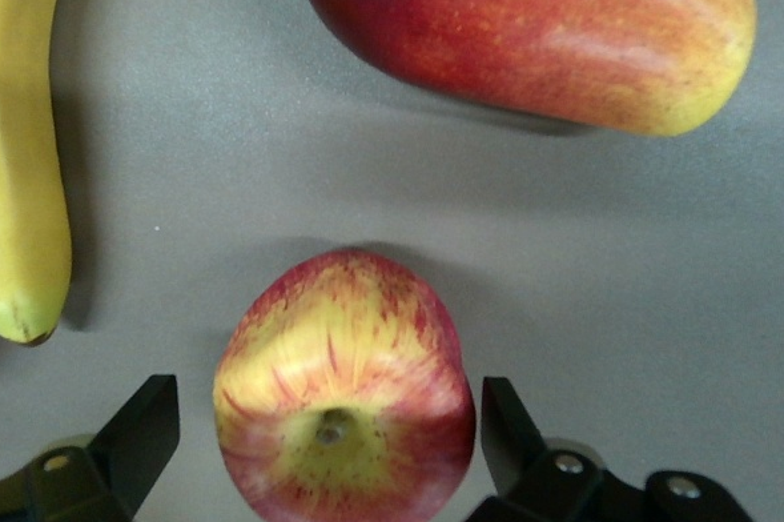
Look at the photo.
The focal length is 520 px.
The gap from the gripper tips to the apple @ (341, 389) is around 52 millimetres.
